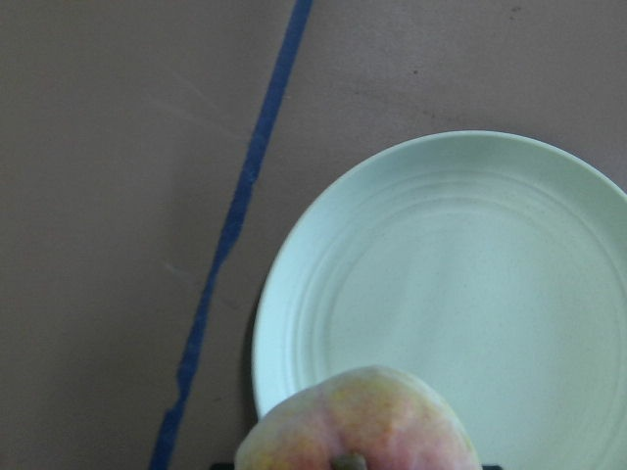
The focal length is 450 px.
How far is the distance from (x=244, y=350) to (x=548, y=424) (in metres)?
0.172

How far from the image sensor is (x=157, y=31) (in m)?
0.264

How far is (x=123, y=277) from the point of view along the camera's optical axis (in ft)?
0.829

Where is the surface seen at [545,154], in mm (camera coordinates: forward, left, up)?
(242, -123, 42)

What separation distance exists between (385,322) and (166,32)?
20.9 centimetres

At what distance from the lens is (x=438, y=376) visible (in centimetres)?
24.9

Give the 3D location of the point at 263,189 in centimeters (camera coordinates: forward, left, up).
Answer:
(25.9, 3.0, 2.5)

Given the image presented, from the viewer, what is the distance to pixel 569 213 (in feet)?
0.831

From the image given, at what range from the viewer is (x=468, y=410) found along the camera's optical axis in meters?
0.248

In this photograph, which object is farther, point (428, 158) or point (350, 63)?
point (350, 63)

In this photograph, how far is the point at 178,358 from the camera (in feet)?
0.822

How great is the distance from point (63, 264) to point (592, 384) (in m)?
0.300

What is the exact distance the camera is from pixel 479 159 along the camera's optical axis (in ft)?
0.812

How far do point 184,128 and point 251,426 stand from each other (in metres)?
0.171

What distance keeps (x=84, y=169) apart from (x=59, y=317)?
0.084m

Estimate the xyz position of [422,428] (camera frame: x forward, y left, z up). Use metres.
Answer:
(0.129, -0.031, -0.056)

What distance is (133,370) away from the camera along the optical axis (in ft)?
0.817

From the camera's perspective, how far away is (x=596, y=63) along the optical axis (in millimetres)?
274

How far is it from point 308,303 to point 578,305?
0.151 meters
